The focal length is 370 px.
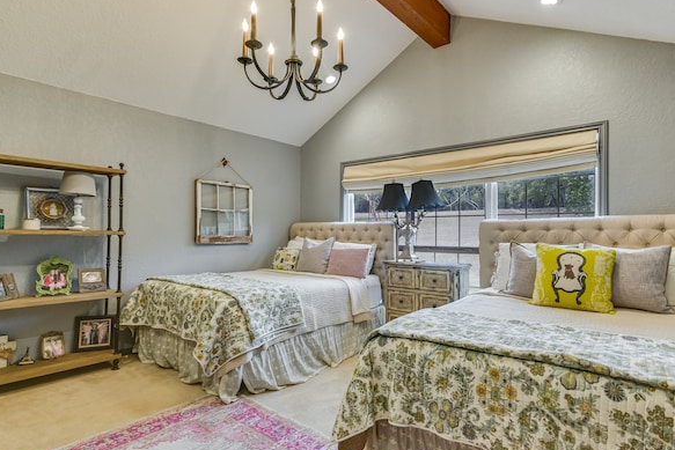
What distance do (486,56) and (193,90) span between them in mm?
2772

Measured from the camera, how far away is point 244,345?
248cm

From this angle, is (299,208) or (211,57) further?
(299,208)

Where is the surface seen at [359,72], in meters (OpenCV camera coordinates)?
(0.24, -1.68, 4.15)

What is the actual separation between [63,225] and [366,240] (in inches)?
109

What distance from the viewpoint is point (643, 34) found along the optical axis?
261cm

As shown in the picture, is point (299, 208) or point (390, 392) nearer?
point (390, 392)

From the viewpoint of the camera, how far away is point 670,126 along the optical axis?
103 inches

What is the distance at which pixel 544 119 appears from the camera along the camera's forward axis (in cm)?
315

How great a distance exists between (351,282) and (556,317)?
187 cm

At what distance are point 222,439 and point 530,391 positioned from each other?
1611mm

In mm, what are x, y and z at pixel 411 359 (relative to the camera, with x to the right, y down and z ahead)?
(310, 561, 1547)

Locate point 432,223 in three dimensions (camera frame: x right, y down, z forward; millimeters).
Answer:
(1014, -10, 3975)

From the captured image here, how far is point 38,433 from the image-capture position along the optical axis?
2096mm

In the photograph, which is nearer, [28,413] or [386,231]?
[28,413]

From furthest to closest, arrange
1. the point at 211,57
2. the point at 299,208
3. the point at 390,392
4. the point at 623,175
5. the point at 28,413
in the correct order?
the point at 299,208, the point at 211,57, the point at 623,175, the point at 28,413, the point at 390,392

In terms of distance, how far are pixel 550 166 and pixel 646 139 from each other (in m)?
0.64

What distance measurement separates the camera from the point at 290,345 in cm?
287

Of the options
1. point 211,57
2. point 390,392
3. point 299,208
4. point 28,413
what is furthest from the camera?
point 299,208

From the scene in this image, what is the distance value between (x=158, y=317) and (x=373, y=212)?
2534 mm

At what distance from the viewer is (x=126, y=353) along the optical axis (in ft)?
11.1

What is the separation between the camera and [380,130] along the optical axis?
4.25 m

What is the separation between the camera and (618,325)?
180 centimetres
